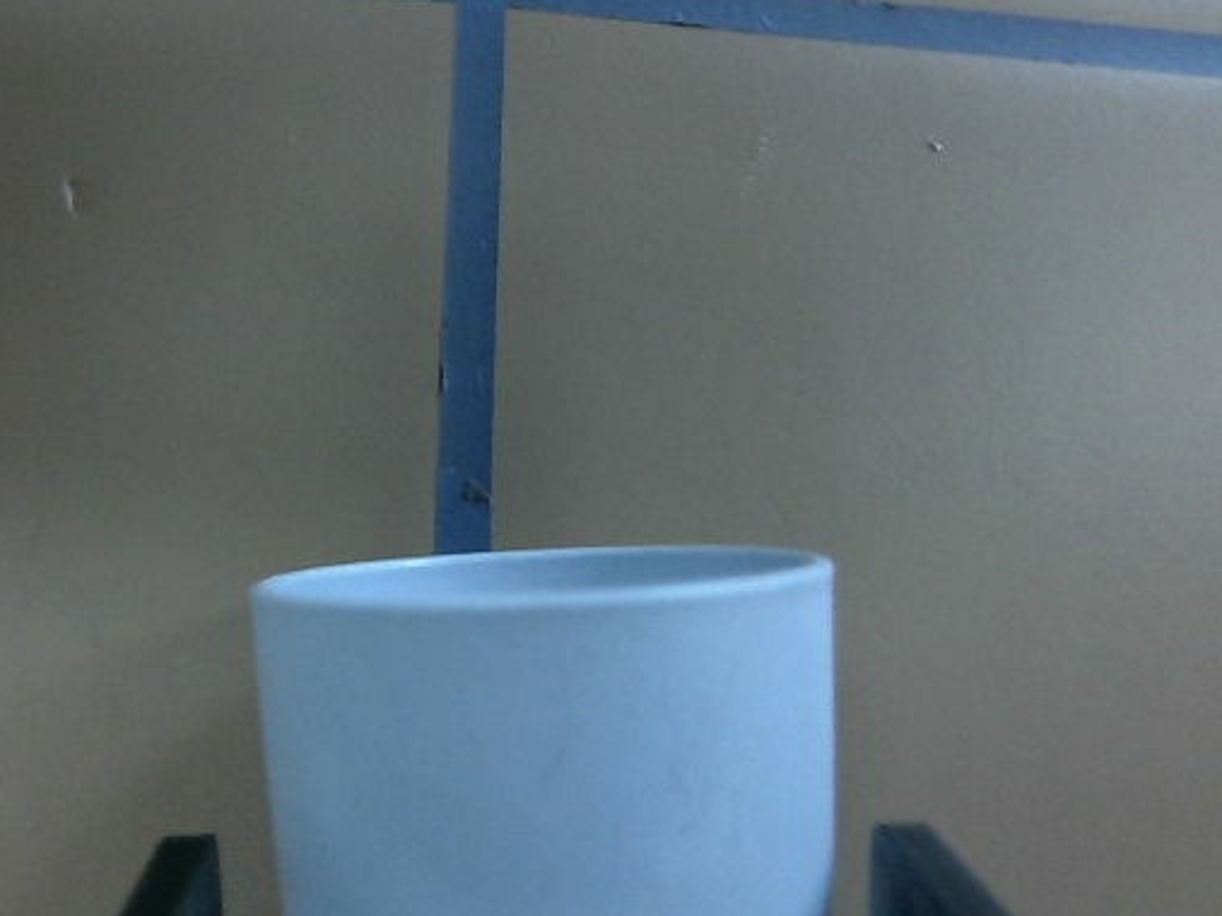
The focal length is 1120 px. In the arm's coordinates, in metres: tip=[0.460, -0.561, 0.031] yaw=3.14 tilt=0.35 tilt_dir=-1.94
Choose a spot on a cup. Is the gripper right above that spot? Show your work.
Cup: pixel (555, 774)
Going straight down, the gripper lands at: (539, 862)
Gap right in the image ≈ -0.003 m
Gap up in the image ≈ 0.014 m
Image right, in the arm's axes = (cos(yaw), sin(yaw)) = (cos(3.14), sin(3.14)) = (-1.000, 0.002)
Image up, in the arm's axes = (-sin(yaw), cos(yaw)) = (-0.002, -1.000)
Move = gap right · image right + gap up · image up = -0.003 · (-1.000, 0.002) + 0.014 · (-0.002, -1.000) = (0.003, -0.014) m
Goal = tip + move = (0.460, -0.561) + (0.003, -0.014) = (0.463, -0.575) m
Length of the move = √(0.003² + (-0.014)²) = 0.014 m
Lined up (within 0.02 m)? 0.014 < 0.02, so yes
